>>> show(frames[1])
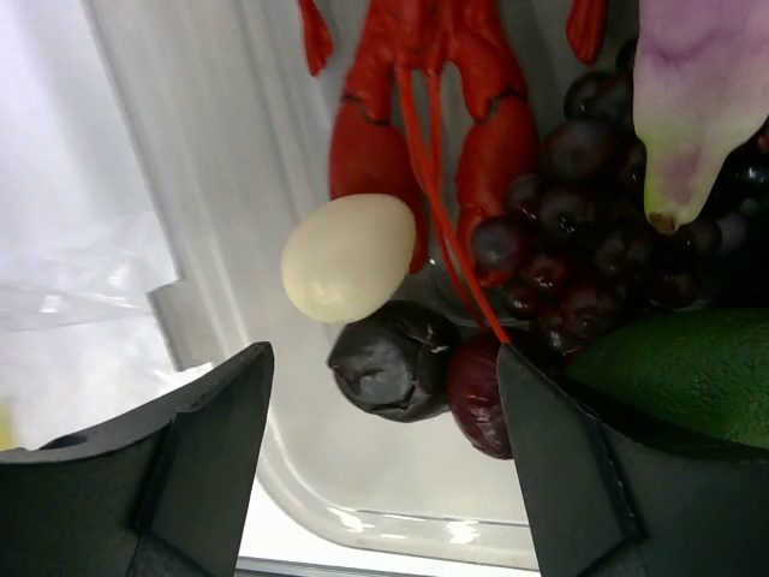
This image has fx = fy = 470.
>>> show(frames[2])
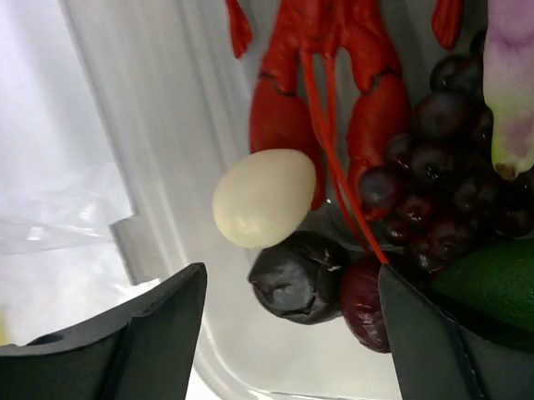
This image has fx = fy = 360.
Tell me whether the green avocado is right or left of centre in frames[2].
Right

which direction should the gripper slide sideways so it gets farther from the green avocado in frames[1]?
Left

